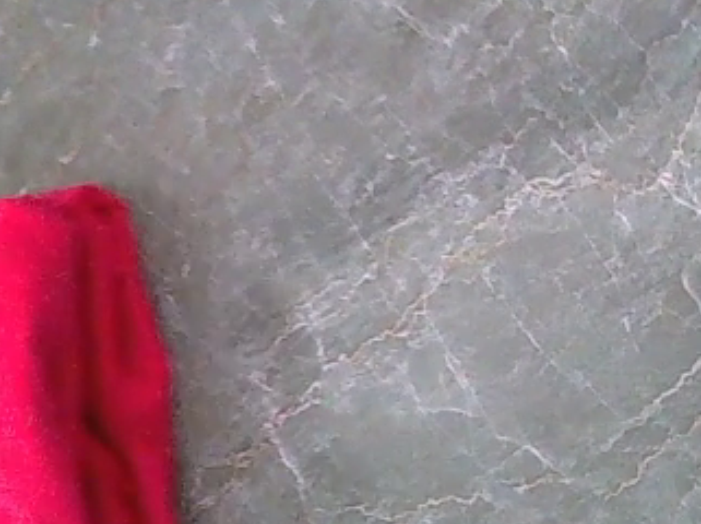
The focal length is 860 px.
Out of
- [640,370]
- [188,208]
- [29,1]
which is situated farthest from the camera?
[29,1]

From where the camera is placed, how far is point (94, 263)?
28.2 centimetres

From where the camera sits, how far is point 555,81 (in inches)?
8.47

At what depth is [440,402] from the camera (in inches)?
9.45

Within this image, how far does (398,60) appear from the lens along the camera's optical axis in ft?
0.786

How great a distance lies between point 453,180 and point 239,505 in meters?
0.132

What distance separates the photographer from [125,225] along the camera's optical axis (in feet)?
0.965

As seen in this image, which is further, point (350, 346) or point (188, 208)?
point (188, 208)

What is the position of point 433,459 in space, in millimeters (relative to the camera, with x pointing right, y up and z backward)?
(24, -56, -243)

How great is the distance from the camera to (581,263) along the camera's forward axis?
21.5 centimetres

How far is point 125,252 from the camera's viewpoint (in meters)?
0.292

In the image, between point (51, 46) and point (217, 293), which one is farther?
point (51, 46)

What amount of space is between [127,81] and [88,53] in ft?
0.075

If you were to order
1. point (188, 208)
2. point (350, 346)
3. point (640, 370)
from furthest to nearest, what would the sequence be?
1. point (188, 208)
2. point (350, 346)
3. point (640, 370)

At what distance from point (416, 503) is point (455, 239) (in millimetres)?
78

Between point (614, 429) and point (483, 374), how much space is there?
38mm

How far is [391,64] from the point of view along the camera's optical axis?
24.1 centimetres

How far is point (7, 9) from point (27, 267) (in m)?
0.124

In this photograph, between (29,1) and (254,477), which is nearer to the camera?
(254,477)

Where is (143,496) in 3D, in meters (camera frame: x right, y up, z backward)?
(-0.066, -0.075, -0.277)

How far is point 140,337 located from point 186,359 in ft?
0.056

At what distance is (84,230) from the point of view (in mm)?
282

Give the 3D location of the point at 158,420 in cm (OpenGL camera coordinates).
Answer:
(-6.3, -5.2, -28.5)
